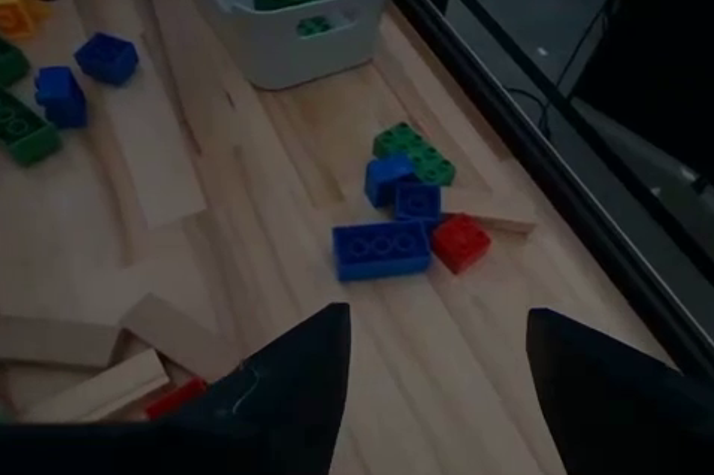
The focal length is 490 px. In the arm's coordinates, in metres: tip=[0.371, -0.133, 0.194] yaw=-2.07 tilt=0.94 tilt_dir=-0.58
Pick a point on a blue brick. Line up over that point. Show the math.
Blue brick: pixel (383, 248)
Spot straight below the gripper: (375, 463)
Offset right in the image ~ 0.000 m
Offset up in the image ~ 0.133 m
Image right, in the arm's axes = (cos(yaw), sin(yaw)) = (cos(-2.07), sin(-2.07)) = (-0.479, -0.878)
Image up, in the arm's axes = (-sin(yaw), cos(yaw)) = (0.878, -0.479)
Move = offset right * image right + offset up * image up = 0.000 * (-0.479, -0.878) + 0.133 * (0.878, -0.479) = (0.117, -0.064) m
Target = tip + move = (0.371, -0.133) + (0.117, -0.064) = (0.488, -0.197) m
Distance to move = sqrt(0.117**2 + (-0.064)**2) = 0.133 m
Already lined up (within 0.02 m)? 0.133 >= 0.02, so no
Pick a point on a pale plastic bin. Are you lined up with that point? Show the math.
Pale plastic bin: pixel (283, 59)
Spot straight below the gripper: (375, 463)
Offset right in the image ~ -0.088 m
Offset up in the image ~ 0.294 m
Image right, in the arm's axes = (cos(yaw), sin(yaw)) = (cos(-2.07), sin(-2.07)) = (-0.479, -0.878)
Image up, in the arm's axes = (-sin(yaw), cos(yaw)) = (0.878, -0.479)
Move = offset right * image right + offset up * image up = -0.088 * (-0.479, -0.878) + 0.294 * (0.878, -0.479) = (0.300, -0.064) m
Target = tip + move = (0.371, -0.133) + (0.300, -0.064) = (0.671, -0.197) m
Distance to move = sqrt(0.300**2 + (-0.064)**2) = 0.307 m
Lined up (within 0.02 m)? 0.307 >= 0.02, so no
